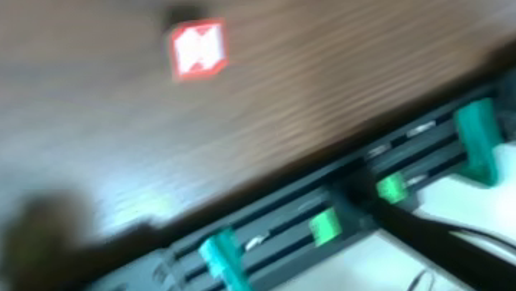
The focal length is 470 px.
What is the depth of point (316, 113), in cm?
36.3
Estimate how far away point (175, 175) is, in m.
0.34
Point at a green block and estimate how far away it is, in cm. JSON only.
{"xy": [323, 224], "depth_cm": 36.3}
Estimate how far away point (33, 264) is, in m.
0.33
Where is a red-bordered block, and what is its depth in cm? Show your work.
Location: (195, 40)
Opposite edges: (195, 20), (201, 77)
Size in pixels = sqrt((201 - 195)**2 + (77 - 20)**2) = 57 px
Real size ~ 3.5 cm
Distance = focal length * real size / size in pixels = 470 * 3.5 / 57 = 28.9 cm
